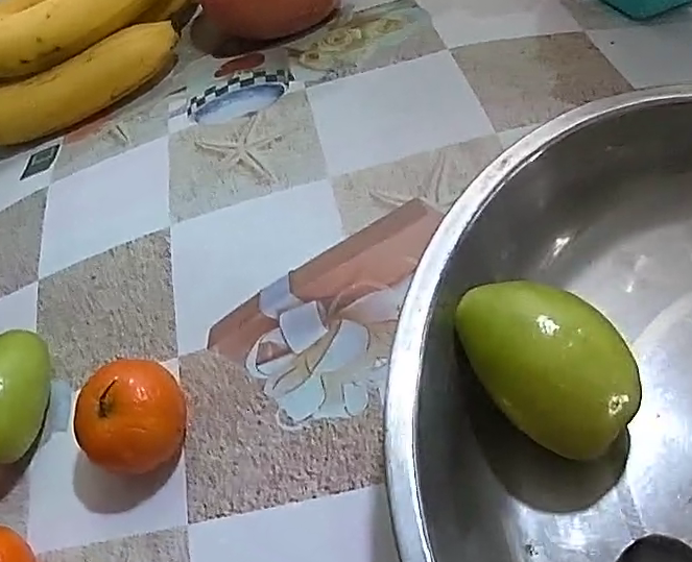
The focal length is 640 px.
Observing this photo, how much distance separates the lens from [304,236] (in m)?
0.236

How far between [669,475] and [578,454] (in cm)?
3.3

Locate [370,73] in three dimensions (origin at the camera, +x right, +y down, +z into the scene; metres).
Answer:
(0.013, -0.096, 0.283)

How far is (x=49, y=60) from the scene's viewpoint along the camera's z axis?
30.9 cm

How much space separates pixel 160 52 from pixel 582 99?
207mm

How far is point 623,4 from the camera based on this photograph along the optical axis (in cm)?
27.2

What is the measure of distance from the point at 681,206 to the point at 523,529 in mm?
124

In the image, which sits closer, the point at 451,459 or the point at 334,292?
the point at 451,459

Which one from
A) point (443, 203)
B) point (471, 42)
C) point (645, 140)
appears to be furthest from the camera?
point (471, 42)

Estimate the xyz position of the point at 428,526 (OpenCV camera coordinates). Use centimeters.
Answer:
(2.0, 5.5, 13.7)

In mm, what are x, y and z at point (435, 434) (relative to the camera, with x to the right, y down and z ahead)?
(23, 37, 156)

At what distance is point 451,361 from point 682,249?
97mm

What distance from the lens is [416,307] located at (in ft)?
0.560

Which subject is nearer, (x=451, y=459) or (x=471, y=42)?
(x=451, y=459)

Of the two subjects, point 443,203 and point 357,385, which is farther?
point 443,203

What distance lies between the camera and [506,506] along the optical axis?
0.162 meters

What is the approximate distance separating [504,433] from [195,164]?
0.177 metres

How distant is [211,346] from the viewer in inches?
8.61

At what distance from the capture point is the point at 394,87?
27.3 centimetres

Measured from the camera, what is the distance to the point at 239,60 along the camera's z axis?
1.051 feet

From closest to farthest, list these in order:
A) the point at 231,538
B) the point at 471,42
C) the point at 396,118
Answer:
the point at 231,538
the point at 396,118
the point at 471,42

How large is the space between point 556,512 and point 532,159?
0.104 m

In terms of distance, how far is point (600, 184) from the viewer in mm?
200
